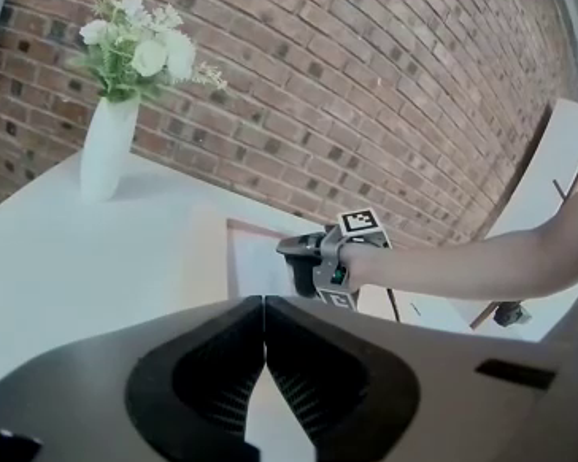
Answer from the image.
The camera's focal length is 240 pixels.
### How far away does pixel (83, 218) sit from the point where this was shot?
300 millimeters

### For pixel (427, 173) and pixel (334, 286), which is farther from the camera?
Pixel (427, 173)

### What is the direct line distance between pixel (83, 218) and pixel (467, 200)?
1438 millimeters

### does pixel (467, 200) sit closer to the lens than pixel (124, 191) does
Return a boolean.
False

